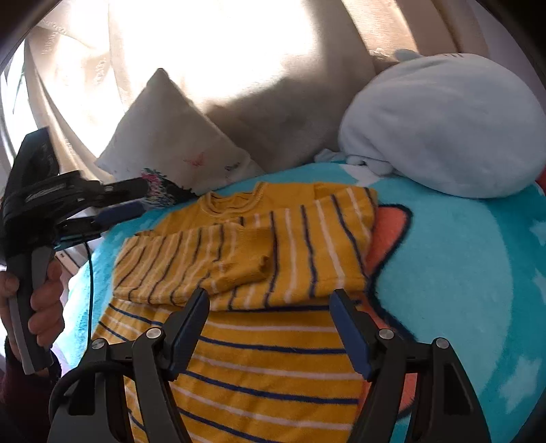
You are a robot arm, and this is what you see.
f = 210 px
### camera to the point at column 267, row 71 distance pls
298 mm

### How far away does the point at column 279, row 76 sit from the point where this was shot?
304 mm

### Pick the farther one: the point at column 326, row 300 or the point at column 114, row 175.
the point at column 114, row 175

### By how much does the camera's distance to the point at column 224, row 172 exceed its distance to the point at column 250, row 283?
207 mm

